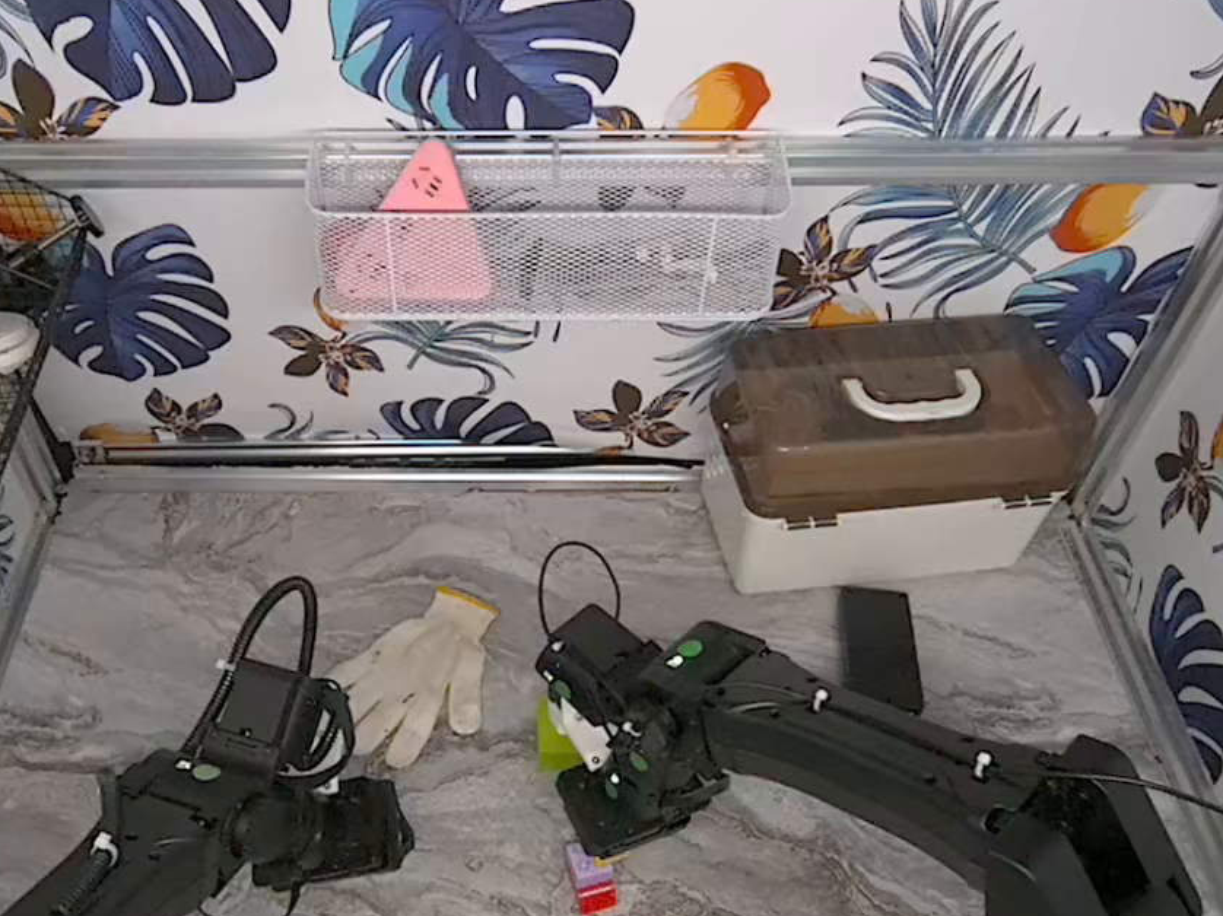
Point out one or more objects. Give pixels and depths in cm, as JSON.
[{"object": "brown lid tool box", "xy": [898, 445], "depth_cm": 99.7}, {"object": "black battery box", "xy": [882, 677], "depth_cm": 105.1}, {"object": "white knit work glove", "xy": [393, 692], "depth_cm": 105.3}, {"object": "pink triangle object", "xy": [422, 250], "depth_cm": 88.5}]
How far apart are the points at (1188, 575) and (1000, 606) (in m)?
0.176
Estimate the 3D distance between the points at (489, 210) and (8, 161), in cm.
42.6
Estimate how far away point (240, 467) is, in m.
1.296
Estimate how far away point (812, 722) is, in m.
0.591
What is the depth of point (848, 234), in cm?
103.3
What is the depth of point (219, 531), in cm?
119.7
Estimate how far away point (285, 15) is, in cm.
86.8
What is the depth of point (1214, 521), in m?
1.054
